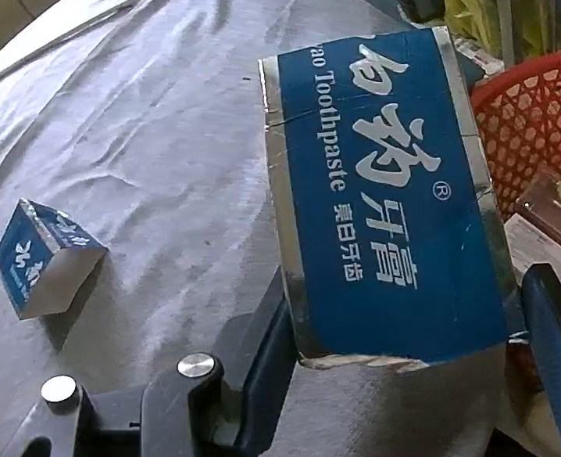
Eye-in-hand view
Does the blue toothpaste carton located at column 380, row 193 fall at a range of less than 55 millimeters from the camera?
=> No.
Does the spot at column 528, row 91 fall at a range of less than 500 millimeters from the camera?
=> Yes.
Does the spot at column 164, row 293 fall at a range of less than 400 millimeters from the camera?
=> Yes.
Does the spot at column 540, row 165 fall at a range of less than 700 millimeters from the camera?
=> Yes.
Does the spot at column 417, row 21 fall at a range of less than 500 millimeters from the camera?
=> No.
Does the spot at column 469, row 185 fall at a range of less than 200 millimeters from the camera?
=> Yes.
